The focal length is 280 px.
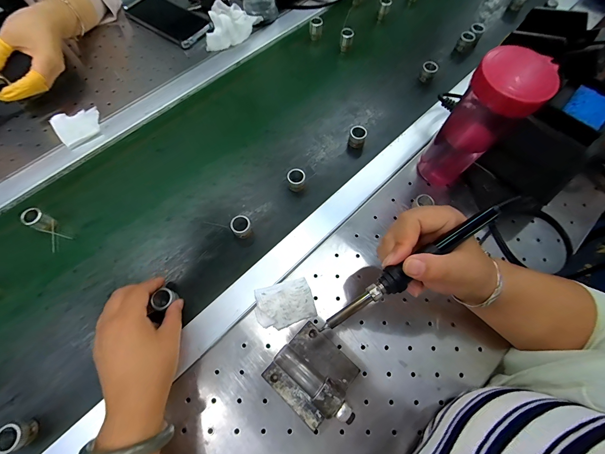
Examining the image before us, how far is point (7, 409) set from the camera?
12.28 inches

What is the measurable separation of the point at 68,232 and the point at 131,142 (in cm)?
15.9

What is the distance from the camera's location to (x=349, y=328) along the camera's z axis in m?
0.342

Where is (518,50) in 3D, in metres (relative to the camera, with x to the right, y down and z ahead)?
(0.205, -0.167, 0.270)

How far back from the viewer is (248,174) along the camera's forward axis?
0.425 m

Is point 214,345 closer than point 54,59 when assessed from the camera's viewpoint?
Yes

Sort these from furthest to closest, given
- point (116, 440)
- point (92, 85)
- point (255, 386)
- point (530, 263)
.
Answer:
point (92, 85), point (530, 263), point (255, 386), point (116, 440)

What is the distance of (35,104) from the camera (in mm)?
466

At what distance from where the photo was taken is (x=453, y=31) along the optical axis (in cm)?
66.5

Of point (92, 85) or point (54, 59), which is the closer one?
point (54, 59)

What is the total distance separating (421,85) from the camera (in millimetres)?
505

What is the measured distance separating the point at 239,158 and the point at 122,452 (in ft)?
1.172

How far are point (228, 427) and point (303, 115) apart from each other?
44.7cm

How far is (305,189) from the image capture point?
1.354 feet

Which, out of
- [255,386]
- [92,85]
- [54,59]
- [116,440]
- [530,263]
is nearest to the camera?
[116,440]

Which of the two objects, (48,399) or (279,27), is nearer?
(48,399)

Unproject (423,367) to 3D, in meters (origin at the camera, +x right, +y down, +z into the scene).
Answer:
(0.140, 0.162, 0.329)

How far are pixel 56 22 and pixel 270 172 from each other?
0.393 metres

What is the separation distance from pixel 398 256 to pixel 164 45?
57.6 centimetres

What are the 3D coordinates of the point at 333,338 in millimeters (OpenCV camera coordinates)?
(37, 133, 338)

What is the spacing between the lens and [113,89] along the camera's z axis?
48.1 cm

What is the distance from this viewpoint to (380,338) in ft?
1.112

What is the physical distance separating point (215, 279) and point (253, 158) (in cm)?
19.0
